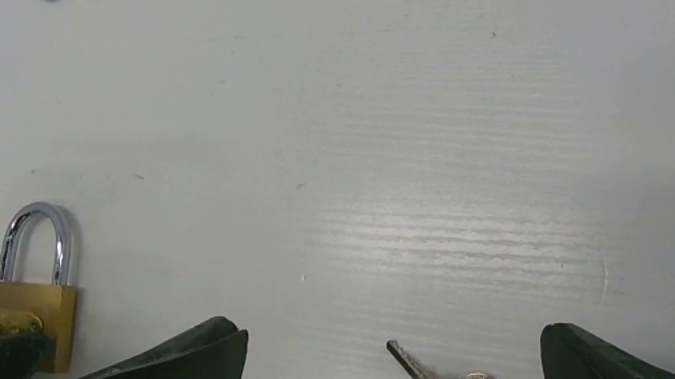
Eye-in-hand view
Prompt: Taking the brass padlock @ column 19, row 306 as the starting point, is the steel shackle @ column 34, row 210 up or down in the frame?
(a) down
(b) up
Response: b

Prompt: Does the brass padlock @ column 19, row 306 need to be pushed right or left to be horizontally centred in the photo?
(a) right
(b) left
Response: a

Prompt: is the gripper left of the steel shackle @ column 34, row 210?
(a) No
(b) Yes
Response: a

